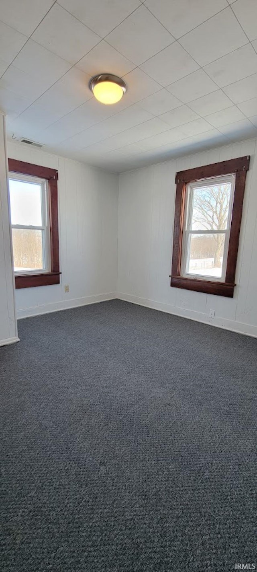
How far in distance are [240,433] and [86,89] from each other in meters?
2.90

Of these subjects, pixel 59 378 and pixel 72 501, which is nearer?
pixel 72 501

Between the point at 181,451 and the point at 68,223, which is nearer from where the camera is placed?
the point at 181,451

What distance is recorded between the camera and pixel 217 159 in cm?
333

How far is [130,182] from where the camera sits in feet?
14.9

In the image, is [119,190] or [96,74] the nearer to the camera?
[96,74]

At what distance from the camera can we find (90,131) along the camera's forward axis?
9.44 ft

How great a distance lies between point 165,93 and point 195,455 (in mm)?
2756

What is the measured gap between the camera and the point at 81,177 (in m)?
4.18

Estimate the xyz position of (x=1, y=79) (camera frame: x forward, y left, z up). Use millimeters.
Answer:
(1979, 1042, 1700)

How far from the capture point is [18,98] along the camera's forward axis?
2250 millimetres

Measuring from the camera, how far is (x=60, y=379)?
212cm

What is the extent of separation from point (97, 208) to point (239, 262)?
2.67 m

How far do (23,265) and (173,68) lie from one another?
300cm

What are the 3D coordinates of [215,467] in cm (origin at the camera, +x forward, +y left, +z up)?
(134, -49, -101)

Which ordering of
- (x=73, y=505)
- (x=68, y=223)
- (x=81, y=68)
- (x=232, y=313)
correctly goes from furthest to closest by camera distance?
(x=68, y=223) > (x=232, y=313) > (x=81, y=68) > (x=73, y=505)

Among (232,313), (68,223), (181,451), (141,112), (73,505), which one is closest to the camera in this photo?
(73,505)

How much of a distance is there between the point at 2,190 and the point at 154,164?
2.59m

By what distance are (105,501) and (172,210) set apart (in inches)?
145

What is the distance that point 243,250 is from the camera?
10.5 ft

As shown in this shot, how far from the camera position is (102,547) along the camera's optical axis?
0.97m

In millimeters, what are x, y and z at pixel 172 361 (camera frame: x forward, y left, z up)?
(2498, -461, -782)

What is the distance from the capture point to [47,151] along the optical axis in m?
3.64
